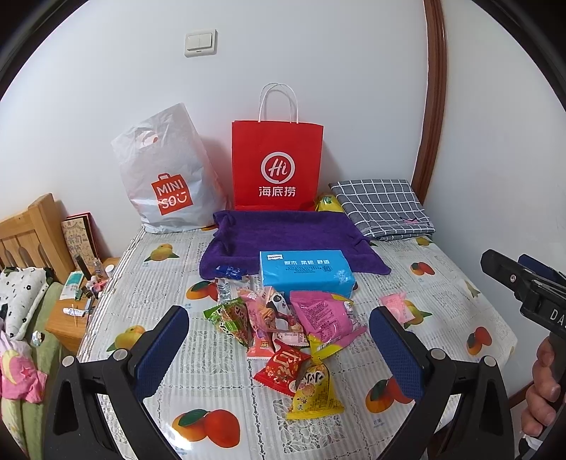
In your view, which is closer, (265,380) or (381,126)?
(265,380)

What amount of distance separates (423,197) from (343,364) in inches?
29.86

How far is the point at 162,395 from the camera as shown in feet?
0.666

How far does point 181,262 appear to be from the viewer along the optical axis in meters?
0.435

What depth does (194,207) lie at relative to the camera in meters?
0.498

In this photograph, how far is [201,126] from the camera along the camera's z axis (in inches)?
20.28

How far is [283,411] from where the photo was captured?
0.209 m

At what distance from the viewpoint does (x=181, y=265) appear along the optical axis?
426mm

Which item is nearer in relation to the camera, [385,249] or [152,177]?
[152,177]

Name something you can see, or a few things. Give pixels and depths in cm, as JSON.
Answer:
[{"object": "purple towel", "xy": [290, 237], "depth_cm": 53.4}, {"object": "snack packets", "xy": [283, 326], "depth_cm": 26.0}, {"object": "table", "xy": [200, 377], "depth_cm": 23.7}, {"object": "blue tissue pack", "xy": [306, 272], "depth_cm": 34.3}]

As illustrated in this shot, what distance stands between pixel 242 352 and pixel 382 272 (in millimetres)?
331

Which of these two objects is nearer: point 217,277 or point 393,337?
point 393,337

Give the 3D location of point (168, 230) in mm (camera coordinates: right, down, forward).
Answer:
(-292, -40, 526)

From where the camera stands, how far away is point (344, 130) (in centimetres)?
58.9

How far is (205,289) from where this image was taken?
1.225 feet

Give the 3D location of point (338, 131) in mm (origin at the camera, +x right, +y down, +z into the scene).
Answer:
(183, -355, 588)

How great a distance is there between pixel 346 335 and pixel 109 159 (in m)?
0.777

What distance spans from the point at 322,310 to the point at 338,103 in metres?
0.584
